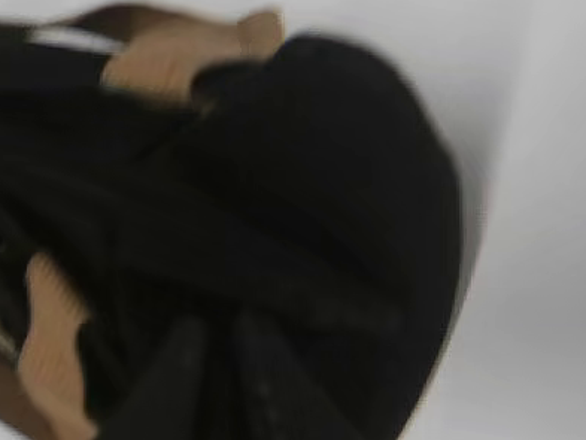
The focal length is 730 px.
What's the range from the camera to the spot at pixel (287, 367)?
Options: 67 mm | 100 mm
100 mm
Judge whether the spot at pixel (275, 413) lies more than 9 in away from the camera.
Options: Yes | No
No
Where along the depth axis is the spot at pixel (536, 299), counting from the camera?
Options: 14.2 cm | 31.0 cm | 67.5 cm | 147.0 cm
31.0 cm
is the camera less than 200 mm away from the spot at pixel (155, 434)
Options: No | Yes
Yes
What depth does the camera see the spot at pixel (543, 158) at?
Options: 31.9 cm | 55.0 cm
31.9 cm
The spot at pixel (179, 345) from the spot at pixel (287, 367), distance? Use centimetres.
1.7 cm
